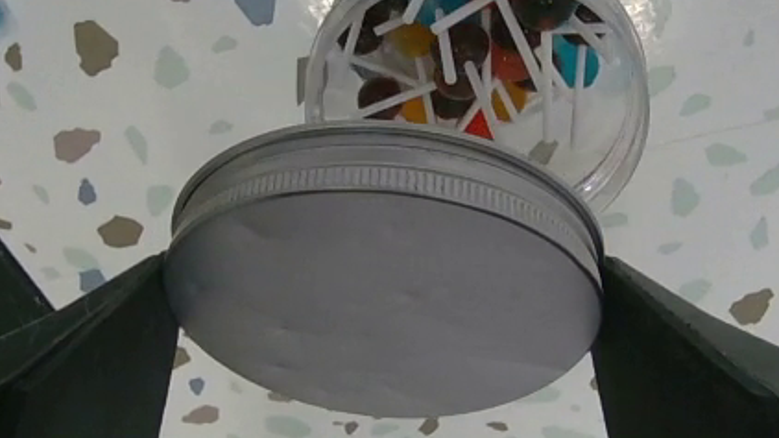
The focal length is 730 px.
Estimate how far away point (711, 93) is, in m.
0.23
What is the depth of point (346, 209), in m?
0.11
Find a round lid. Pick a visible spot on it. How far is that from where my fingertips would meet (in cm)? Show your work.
Where the fingertips would meet: at (384, 267), depth ≈ 14.9 cm
Round lid: at (386, 270), depth ≈ 11.9 cm
Ahead = object depth - fingertip depth = 11.9 - 14.9 = -3.0 cm
Right of the fingertips ≈ 0.1 cm
Down from the fingertips ≈ -0.3 cm
Straight-line distance = √(ahead² + right² + down²) = √((-3.0)² + 0.1² + (-0.3)²) = 3.0 cm
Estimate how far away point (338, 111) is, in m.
0.24
